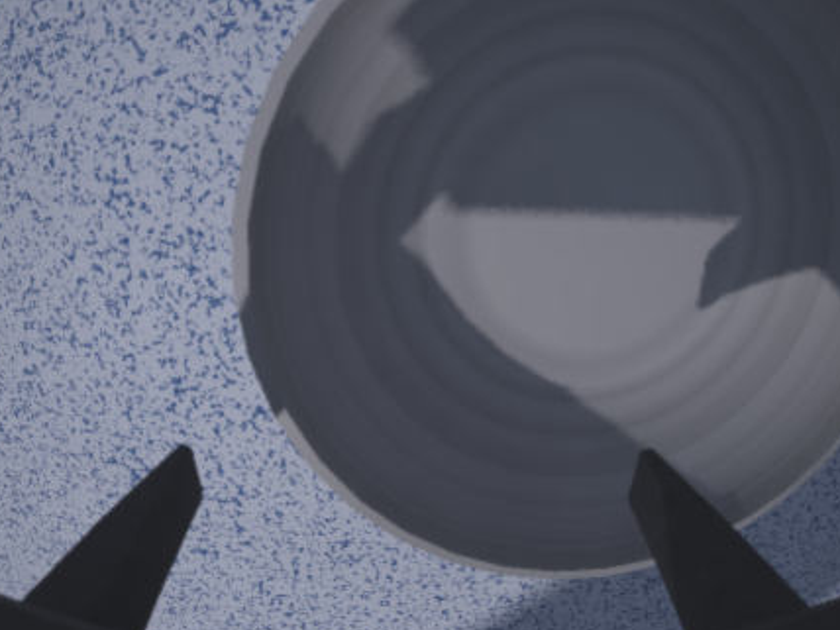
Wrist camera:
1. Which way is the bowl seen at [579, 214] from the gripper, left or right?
Right
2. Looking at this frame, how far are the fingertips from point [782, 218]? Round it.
11 cm
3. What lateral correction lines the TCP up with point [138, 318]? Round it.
Left 8 cm
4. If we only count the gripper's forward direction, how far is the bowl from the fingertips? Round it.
4 cm
